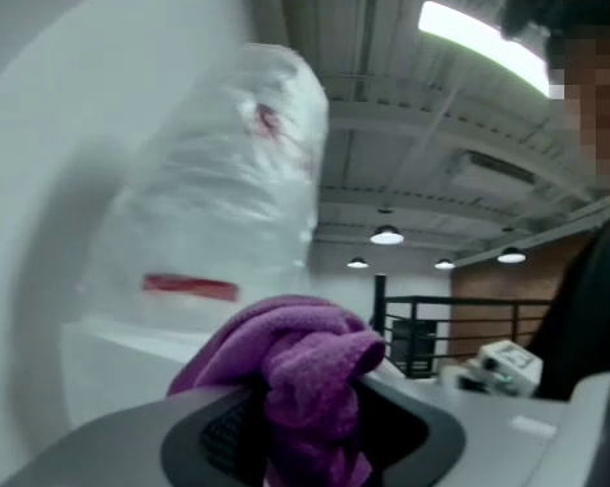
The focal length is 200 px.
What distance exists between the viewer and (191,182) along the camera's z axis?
154mm

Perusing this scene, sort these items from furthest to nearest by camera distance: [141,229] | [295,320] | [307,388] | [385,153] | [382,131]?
1. [385,153]
2. [382,131]
3. [141,229]
4. [295,320]
5. [307,388]

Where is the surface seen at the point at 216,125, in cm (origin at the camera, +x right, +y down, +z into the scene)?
(-8.7, -12.0, 17.7)

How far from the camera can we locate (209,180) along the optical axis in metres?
0.162

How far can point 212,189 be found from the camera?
0.532 ft

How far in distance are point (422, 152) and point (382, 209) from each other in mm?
1345

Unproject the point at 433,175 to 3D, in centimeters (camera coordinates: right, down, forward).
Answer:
(205.2, -115.6, 287.8)

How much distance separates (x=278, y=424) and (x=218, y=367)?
1.60 inches

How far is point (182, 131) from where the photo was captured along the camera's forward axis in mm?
167

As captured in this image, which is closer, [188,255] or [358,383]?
[358,383]

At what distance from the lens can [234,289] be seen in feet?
0.574

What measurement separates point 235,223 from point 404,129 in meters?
2.343

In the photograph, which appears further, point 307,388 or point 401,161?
point 401,161

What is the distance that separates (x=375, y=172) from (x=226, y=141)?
3.400 meters

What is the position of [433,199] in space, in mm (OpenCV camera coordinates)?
(2468, -927, 3490)

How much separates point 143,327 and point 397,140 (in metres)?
3.008

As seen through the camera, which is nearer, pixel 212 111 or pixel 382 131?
pixel 212 111

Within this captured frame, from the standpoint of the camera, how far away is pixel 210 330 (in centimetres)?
15.7

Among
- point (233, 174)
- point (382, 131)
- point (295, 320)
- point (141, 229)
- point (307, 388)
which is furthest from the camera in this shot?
point (382, 131)

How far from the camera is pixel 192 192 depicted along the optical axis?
0.501 feet

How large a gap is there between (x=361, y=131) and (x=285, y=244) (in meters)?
2.697

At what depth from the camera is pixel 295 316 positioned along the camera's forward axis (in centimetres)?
9.1

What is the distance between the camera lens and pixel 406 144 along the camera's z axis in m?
2.422
